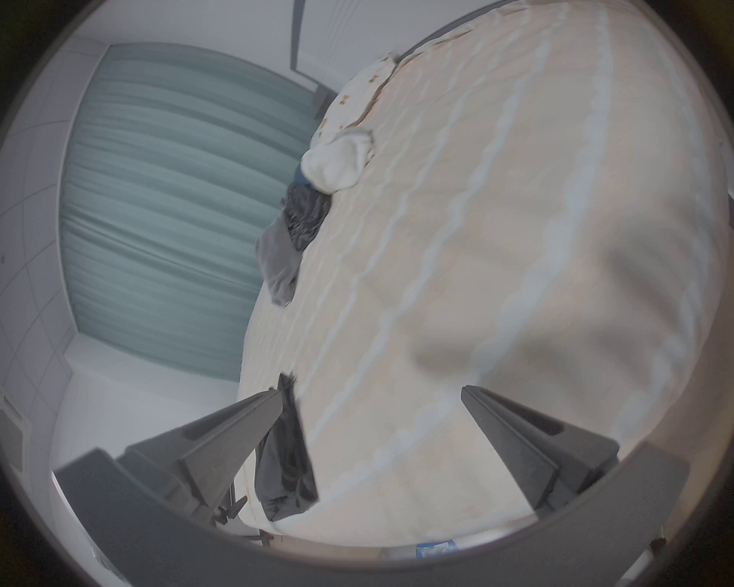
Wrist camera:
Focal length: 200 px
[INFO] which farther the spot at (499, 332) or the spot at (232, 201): The spot at (232, 201)
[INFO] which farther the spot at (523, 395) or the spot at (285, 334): The spot at (285, 334)
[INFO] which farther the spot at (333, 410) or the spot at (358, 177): The spot at (358, 177)
